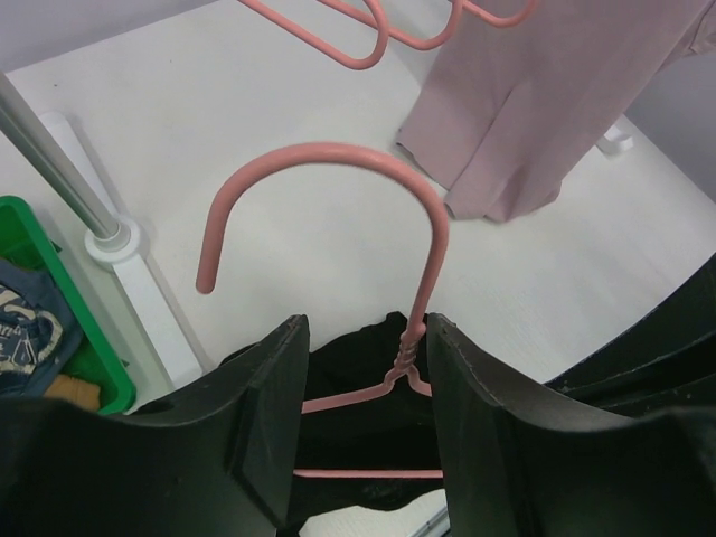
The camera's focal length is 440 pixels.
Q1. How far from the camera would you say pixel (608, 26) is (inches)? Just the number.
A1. 17

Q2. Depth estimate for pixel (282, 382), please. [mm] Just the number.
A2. 105

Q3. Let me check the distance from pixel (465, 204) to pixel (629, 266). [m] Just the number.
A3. 0.23

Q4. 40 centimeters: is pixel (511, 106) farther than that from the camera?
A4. yes

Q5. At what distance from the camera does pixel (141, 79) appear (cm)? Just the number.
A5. 56

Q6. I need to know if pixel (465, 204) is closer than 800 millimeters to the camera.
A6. yes

